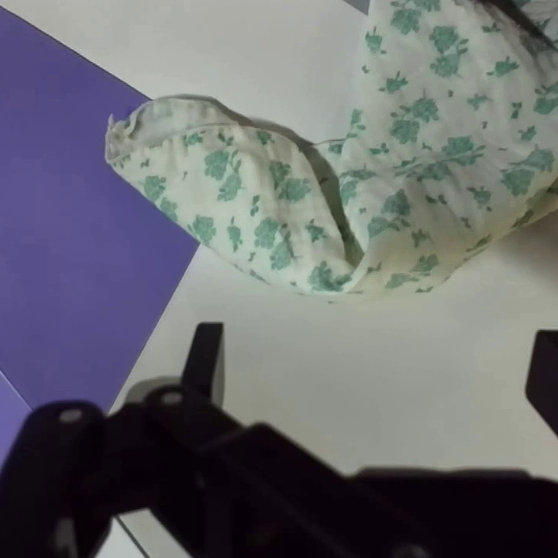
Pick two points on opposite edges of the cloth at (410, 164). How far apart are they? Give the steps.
True size: about 11.9 cm
Endpoints: (360, 52), (456, 267)
Size in the image = sqrt((456 - 360)^2 + (267 - 52)^2) = 235 px
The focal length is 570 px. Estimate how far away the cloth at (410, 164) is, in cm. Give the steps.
Depth = focal length * true size / size in the image = 570 * 11.9 / 235 = 28.9 cm
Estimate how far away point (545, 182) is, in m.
0.260
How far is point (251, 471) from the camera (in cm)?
8.7
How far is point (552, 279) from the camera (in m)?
0.326
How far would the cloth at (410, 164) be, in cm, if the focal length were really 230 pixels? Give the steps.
Depth = focal length * true size / size in the image = 230 * 11.9 / 235 = 11.6 cm
